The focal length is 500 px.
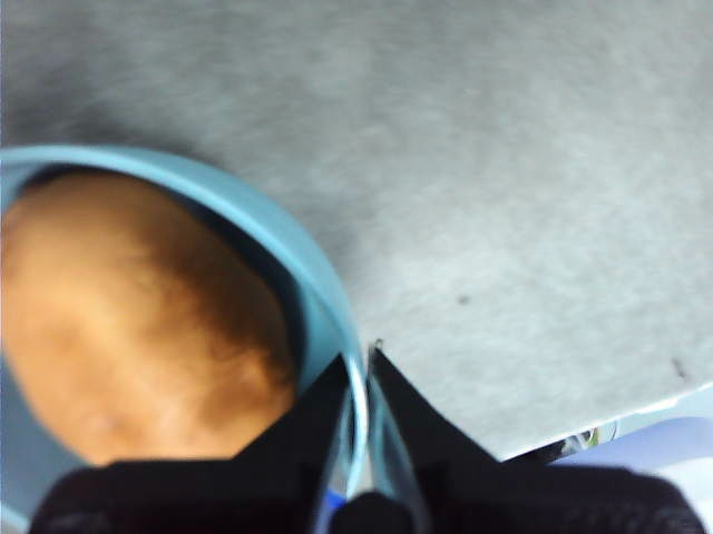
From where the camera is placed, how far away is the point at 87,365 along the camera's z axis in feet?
0.362

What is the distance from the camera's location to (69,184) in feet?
0.382

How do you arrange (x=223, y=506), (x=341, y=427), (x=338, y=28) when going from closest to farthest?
(x=223, y=506) < (x=341, y=427) < (x=338, y=28)

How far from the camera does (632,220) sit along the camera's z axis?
153mm

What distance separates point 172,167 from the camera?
4.04 inches

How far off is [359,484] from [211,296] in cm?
9.7

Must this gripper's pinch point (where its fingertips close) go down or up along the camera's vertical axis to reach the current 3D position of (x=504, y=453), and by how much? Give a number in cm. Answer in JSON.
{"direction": "down", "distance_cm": 4.8}

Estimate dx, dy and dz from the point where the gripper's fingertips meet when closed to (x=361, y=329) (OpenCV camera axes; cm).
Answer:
(-0.1, -0.3, 4.1)

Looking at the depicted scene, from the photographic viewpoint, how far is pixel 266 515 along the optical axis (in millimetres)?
53

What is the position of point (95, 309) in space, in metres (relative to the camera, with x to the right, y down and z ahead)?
(-0.058, 0.010, 0.108)

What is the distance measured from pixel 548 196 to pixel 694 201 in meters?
0.042

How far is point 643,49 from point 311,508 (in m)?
0.135

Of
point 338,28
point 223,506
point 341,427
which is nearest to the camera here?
point 223,506

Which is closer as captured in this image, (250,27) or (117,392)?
(117,392)

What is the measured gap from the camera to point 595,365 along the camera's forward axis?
0.580 feet

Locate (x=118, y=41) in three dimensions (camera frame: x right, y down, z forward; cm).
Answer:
(-6.8, -6.2, 14.0)

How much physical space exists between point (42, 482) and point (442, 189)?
14.1 centimetres

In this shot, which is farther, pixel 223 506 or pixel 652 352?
pixel 652 352

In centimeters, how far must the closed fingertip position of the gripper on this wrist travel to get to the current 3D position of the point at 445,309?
4.7

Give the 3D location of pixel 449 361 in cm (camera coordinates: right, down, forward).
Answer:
(3.0, 3.4, 18.0)

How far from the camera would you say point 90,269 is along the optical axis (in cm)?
10.9

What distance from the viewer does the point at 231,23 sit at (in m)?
0.135

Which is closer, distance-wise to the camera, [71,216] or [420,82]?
[71,216]

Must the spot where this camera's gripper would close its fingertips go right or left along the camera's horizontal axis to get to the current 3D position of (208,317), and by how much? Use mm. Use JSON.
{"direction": "left", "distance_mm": 36}

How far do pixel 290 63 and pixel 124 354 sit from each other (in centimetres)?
8.7

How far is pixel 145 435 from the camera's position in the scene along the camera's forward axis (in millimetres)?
112

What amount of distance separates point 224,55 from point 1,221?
0.070 m
